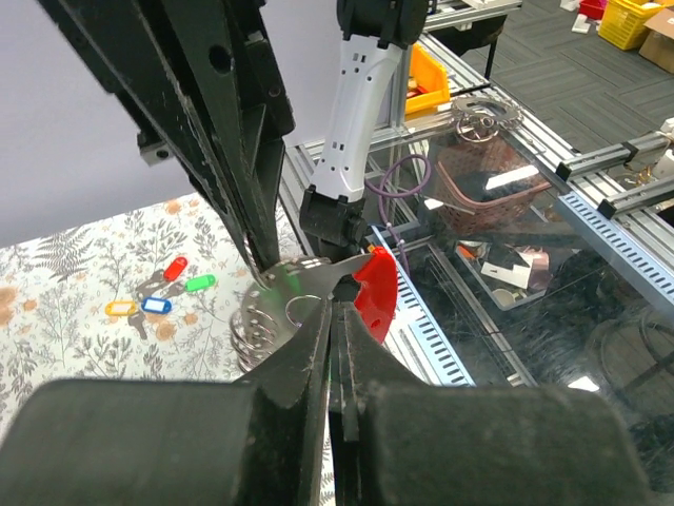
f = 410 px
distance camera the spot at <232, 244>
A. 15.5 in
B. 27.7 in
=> B
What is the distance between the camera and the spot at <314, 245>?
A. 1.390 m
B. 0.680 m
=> B
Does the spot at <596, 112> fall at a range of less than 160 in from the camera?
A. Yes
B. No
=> A
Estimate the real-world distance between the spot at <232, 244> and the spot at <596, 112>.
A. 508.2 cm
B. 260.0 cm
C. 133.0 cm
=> B
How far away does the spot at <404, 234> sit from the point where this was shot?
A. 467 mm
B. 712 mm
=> B
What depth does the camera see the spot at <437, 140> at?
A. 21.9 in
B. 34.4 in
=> B
